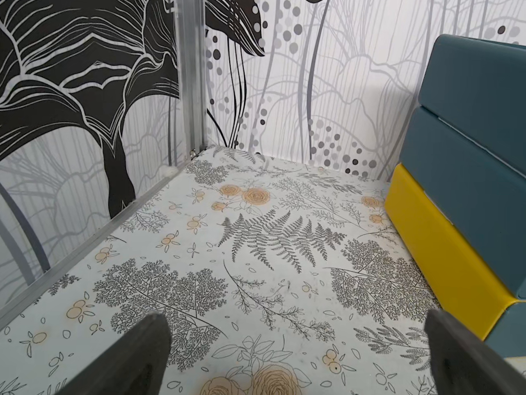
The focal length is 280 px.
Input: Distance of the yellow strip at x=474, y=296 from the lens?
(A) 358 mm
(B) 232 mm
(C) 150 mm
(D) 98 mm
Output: (B) 232 mm
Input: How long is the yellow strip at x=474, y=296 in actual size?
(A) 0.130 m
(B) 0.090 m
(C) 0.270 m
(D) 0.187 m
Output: (D) 0.187 m
